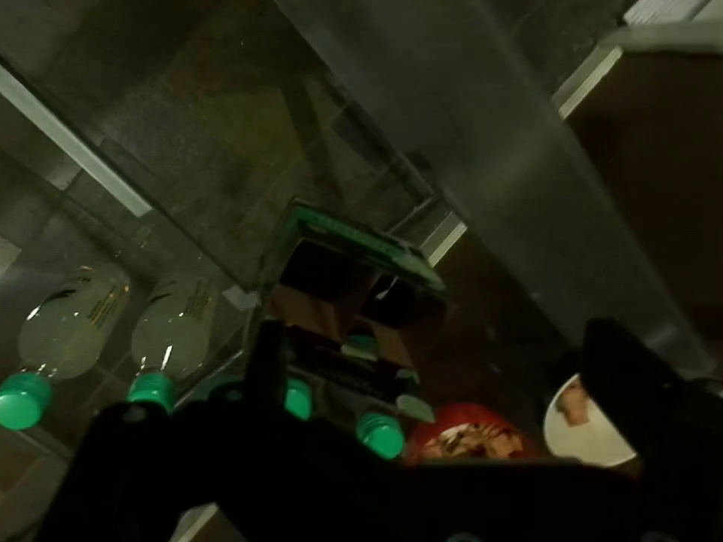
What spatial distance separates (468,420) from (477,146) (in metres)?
0.240

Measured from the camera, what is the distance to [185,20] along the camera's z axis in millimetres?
1049

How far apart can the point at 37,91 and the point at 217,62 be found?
2.466ft

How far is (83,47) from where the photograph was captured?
1040 millimetres

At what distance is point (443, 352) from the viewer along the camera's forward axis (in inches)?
20.79

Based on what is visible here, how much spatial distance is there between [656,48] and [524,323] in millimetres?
781

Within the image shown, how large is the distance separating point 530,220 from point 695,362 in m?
0.243

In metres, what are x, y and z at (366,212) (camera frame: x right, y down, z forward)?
(0.010, -0.131, 1.246)

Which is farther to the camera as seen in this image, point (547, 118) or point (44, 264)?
point (44, 264)

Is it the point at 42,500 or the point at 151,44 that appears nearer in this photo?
the point at 151,44

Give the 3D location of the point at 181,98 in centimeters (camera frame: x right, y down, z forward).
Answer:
(-36.3, -34.7, 110.0)

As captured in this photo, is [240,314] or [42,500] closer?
[240,314]

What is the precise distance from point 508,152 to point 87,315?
34.0cm

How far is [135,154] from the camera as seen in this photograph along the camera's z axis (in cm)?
112.5

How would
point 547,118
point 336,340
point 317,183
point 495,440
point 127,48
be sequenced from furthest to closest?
point 317,183
point 127,48
point 495,440
point 547,118
point 336,340

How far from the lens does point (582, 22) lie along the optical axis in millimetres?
1165

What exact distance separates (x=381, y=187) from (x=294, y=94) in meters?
0.273

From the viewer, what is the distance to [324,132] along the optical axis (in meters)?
1.168

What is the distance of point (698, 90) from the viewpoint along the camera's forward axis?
34.40 inches

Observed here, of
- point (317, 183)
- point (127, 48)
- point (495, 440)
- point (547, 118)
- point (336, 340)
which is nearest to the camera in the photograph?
point (336, 340)

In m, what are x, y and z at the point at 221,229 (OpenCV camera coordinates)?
(-0.313, -0.091, 1.212)

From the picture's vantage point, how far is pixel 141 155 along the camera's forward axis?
3.702 ft

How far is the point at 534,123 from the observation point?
1.451 feet
